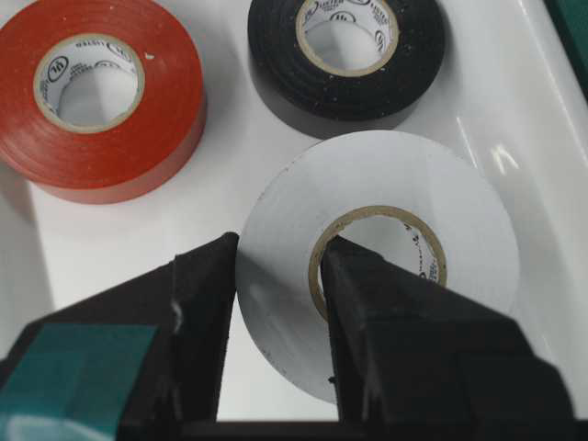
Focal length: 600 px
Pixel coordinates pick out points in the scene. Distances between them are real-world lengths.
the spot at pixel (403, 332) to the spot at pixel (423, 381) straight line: 1.0 cm
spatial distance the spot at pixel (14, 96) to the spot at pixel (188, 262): 11.6 cm
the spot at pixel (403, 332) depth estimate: 8.7 cm
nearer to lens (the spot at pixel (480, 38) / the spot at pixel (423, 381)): The spot at pixel (423, 381)
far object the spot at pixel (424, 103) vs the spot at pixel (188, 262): The spot at pixel (424, 103)
